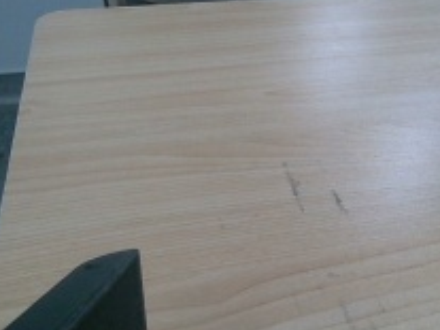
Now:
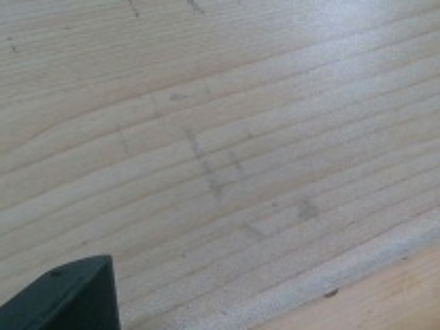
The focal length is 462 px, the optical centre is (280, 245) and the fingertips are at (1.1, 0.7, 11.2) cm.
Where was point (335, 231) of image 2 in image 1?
out of view
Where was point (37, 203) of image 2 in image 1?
out of view
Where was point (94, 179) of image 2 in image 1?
[279, 329]
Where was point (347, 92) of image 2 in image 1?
out of view
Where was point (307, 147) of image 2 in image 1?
[423, 323]
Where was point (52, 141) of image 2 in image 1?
[250, 297]
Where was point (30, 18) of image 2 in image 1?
[232, 205]
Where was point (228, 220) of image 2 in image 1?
out of view
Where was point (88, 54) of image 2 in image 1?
[271, 236]
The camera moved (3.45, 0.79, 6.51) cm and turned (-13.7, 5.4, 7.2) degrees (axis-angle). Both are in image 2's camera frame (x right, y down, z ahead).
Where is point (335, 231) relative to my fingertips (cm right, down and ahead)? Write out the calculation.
Same point in image 1: out of view, so can't triangulate
Depth by eye ≈ 12.2 cm
Right of the camera = (x − centre x) × depth ÷ focal length = (335 − 280) × 12.2 ÷ 462 = 1.5 cm
Down from the camera = (y − centre y) × depth ÷ focal length = (231 − 245) × 12.2 ÷ 462 = -0.4 cm
From the fingertips = (right, down, depth) − fingertips = (1.5, -0.4, 12.2) − (1.1, 0.7, 11.2) = (0.4, -1.1, 1.0) cm
Between the fingers? maybe
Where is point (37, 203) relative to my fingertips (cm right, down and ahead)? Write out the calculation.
Same point in image 1: out of view, so can't triangulate
Depth by eye ≈ 12.3 cm
Right of the camera = (x − centre x) × depth ÷ focal length = (37 − 280) × 12.3 ÷ 462 = -6.5 cm
Down from the camera = (y − centre y) × depth ÷ focal length = (203 − 245) × 12.3 ÷ 462 = -1.1 cm
From the fingertips = (right, down, depth) − fingertips = (-6.5, -1.1, 12.3) − (1.1, 0.7, 11.2) = (-7.6, -1.8, 1.1) cm
Between the fingers? no
